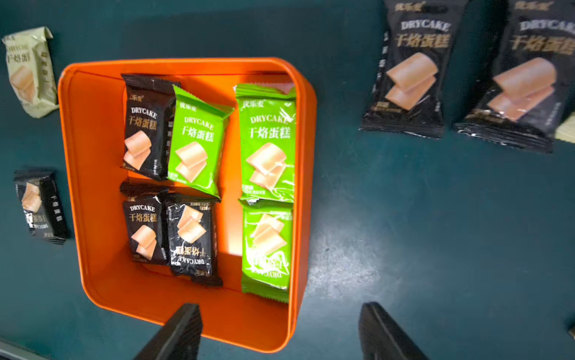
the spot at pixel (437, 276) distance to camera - 202 millimeters.
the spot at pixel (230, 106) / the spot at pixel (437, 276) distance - 208 millimeters.
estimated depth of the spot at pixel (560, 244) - 182 millimeters.
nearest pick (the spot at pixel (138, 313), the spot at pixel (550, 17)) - The spot at pixel (550, 17).
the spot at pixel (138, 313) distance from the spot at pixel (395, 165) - 234 millimeters.
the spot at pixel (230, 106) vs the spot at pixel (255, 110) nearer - The spot at pixel (255, 110).
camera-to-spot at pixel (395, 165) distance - 194 millimeters.
